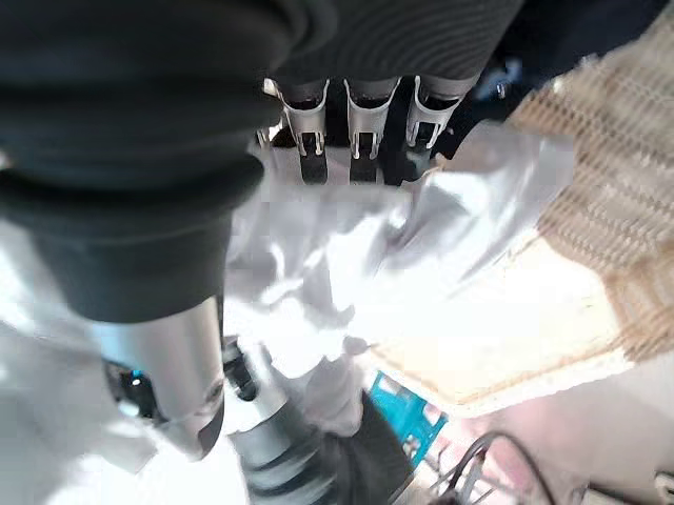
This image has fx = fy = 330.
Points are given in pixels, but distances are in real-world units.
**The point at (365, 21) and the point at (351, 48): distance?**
7 mm

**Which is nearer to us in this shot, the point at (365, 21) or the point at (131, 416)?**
The point at (365, 21)

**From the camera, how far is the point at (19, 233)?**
95 mm

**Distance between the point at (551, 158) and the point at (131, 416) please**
159 mm

